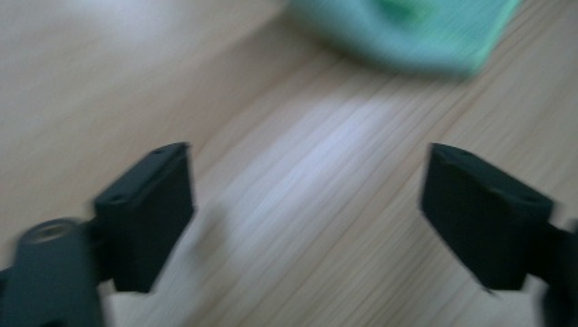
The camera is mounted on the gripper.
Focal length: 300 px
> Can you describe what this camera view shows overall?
The view looks down at a light wood-grain surface, with two dark gripper fingers reaching in from the lower left and lower right. A soft-looking teal or green item is partly visible at the top edge. Nothing is between the fingers.
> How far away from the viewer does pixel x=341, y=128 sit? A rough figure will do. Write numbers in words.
Fourteen centimetres.
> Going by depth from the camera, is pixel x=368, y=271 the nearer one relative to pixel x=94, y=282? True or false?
False.
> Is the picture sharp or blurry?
The picture is blurry, with soft edges throughout.
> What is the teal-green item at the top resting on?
A wood-grain surface
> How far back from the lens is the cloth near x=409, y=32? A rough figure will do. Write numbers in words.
Seventeen centimetres.
